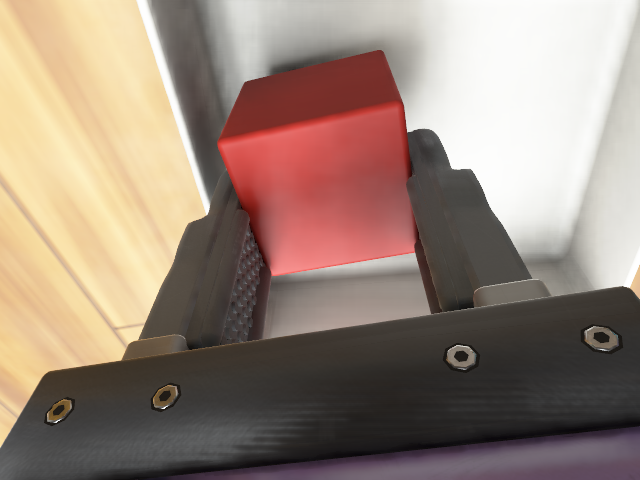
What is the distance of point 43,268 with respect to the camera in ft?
0.788

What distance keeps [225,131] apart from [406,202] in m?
0.054

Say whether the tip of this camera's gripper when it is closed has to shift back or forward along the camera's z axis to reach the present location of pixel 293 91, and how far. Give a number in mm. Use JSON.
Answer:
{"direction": "back", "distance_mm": 19}

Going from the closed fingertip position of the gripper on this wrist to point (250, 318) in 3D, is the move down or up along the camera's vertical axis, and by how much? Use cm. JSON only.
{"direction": "down", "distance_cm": 4.0}

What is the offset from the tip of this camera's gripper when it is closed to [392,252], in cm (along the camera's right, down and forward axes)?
(1.8, 2.3, -1.4)

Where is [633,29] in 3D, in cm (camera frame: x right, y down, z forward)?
(11.2, -7.5, 15.8)

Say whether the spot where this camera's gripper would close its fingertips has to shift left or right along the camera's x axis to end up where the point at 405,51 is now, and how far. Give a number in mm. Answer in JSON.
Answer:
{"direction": "right", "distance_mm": 28}

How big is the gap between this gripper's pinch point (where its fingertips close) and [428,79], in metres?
0.062

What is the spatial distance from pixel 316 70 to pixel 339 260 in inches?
2.47

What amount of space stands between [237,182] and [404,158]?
0.152 feet

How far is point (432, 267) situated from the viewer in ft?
0.301

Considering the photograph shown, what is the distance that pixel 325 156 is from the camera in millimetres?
118

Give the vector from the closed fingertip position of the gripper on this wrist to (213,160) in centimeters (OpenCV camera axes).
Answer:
(-4.3, -1.0, 1.0)

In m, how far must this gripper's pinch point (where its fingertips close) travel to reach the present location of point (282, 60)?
0.056

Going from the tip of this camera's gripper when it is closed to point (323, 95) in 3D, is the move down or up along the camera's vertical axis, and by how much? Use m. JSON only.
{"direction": "up", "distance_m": 0.022}

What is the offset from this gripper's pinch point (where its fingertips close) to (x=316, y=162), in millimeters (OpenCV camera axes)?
(-5, -2, -33)

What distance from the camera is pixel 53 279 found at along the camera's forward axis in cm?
24.5

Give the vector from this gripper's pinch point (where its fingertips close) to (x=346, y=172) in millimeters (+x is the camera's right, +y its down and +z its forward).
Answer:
(3, 0, -31)

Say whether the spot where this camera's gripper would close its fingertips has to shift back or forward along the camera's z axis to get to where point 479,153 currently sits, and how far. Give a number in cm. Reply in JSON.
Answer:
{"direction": "forward", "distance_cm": 4.1}

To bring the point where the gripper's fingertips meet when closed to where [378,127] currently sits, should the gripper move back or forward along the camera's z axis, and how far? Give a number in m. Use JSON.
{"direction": "back", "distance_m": 0.039}
